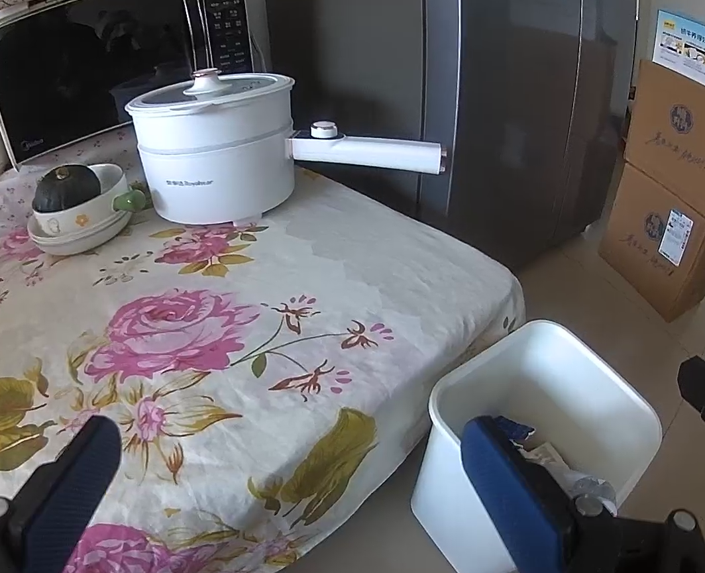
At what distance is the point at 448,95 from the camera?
54.0 cm

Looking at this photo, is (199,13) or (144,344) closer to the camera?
(144,344)

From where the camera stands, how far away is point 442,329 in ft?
1.231

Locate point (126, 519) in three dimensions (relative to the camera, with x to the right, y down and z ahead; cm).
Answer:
(-15.0, 16.2, 21.5)

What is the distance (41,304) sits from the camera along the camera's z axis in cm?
39.0

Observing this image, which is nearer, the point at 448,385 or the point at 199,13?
the point at 448,385

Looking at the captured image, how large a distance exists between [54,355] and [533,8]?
83.6cm

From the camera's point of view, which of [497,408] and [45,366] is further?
[497,408]

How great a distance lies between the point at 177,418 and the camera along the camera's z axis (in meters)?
0.287

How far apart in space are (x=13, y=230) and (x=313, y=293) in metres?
0.557

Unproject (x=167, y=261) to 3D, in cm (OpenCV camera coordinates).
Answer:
(-22.4, -3.3, 45.9)

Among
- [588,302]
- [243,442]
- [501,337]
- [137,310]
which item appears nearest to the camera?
[243,442]

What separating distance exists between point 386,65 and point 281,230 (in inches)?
13.73

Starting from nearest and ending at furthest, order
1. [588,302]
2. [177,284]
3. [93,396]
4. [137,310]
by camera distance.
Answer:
[93,396] < [137,310] < [177,284] < [588,302]

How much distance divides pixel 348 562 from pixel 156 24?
0.847 meters

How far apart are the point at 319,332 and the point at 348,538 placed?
1.061 feet

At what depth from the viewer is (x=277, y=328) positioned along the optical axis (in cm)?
37.2

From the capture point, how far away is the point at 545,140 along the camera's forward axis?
0.723m

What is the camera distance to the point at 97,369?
0.322 m

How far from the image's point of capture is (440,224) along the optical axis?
66.6 centimetres

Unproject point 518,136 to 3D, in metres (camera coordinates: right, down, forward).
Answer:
(0.304, -0.268, 0.655)

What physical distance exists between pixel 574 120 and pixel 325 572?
971mm

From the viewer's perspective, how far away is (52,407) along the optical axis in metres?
0.280
